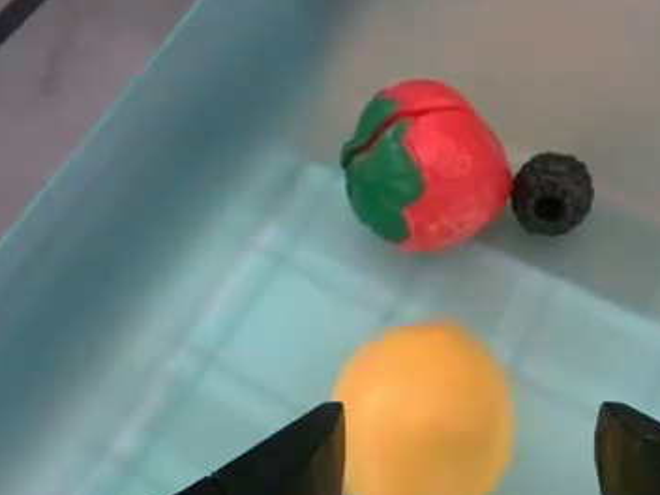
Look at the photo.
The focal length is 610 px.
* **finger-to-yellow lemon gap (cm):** 2.2
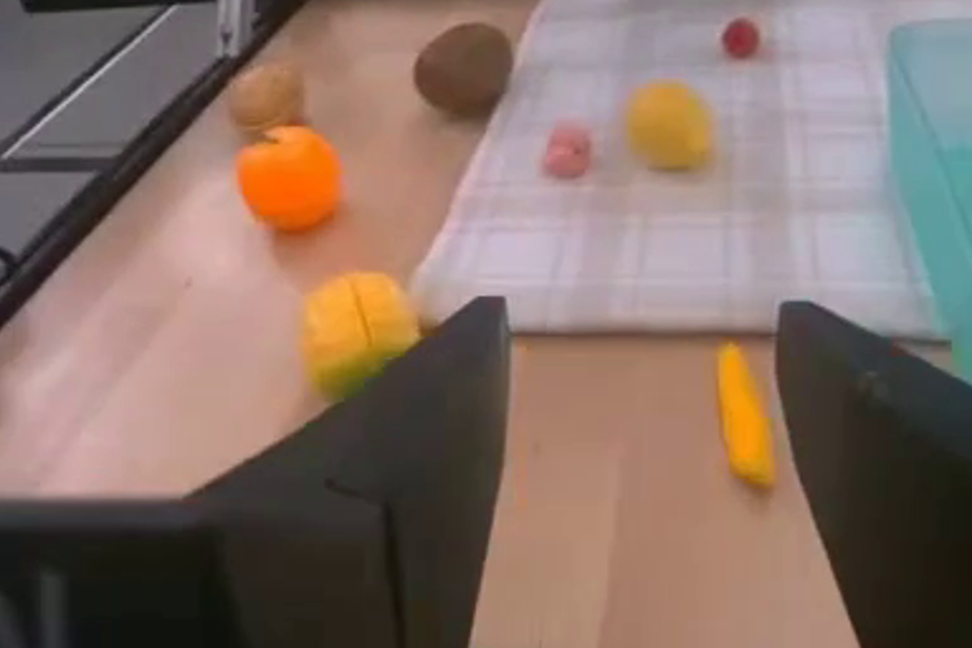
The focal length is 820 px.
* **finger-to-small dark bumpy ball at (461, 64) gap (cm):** 41.1
